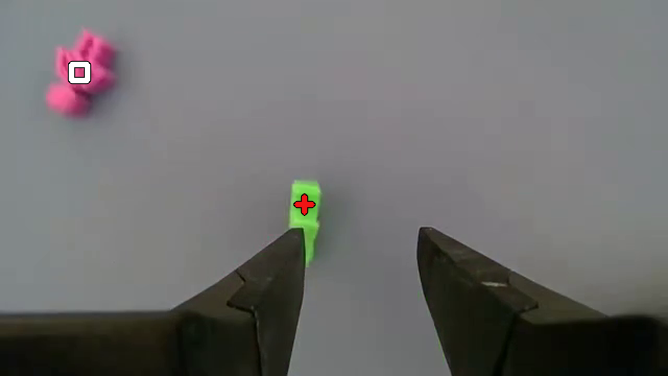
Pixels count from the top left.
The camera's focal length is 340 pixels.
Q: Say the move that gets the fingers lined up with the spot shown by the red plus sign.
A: Left: 0.022 meters; up: 0.004 meters
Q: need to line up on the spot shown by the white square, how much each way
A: Left: 0.112 meters; up: 0.052 meters
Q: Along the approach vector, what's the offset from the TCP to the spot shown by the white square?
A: About 0.046 meters
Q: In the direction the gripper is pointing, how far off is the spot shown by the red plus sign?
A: About 0.026 meters
